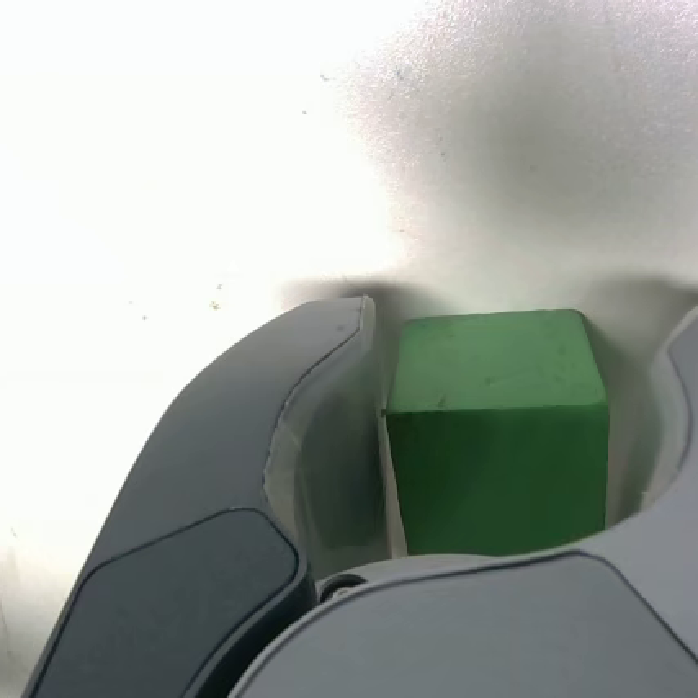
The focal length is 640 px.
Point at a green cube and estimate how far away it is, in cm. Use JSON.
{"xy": [497, 411], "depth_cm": 11.4}
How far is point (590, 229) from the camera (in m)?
0.136
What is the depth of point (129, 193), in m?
0.147
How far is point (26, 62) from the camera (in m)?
0.136
